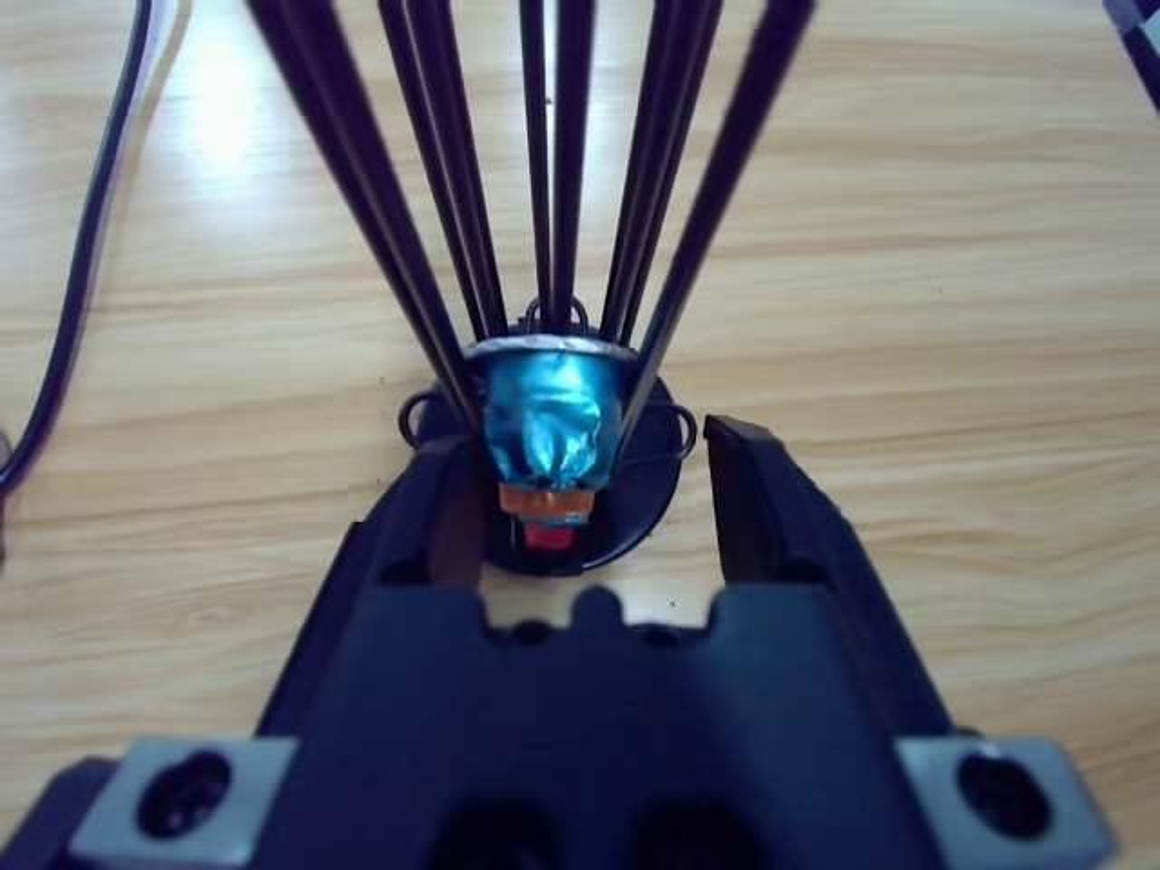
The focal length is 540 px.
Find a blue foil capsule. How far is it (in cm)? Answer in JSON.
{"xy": [553, 423], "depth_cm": 10.0}
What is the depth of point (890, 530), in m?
0.234
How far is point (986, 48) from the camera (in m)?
0.308
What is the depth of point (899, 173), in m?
0.280
